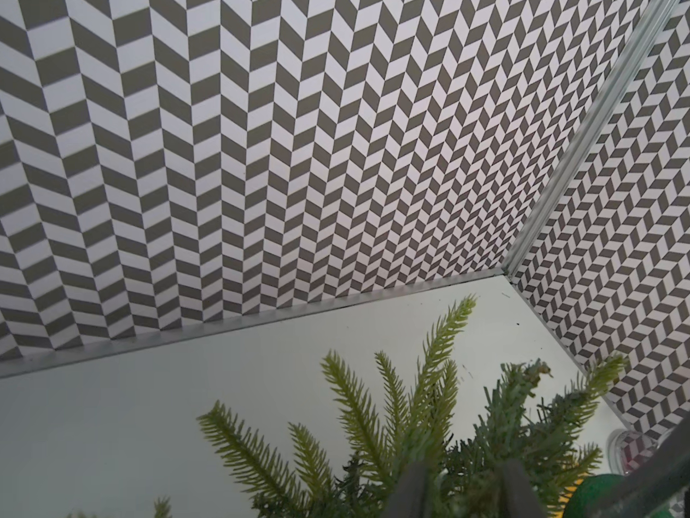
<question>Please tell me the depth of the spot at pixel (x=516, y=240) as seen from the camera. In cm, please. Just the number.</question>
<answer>78.9</answer>
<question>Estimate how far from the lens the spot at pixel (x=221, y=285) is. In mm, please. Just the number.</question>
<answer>571</answer>
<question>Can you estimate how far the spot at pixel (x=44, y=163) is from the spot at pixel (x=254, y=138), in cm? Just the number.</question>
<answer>17.5</answer>
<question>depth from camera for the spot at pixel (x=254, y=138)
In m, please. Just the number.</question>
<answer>0.443</answer>
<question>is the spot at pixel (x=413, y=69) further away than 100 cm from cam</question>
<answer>no</answer>
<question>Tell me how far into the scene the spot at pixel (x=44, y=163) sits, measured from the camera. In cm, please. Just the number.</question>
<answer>41.5</answer>
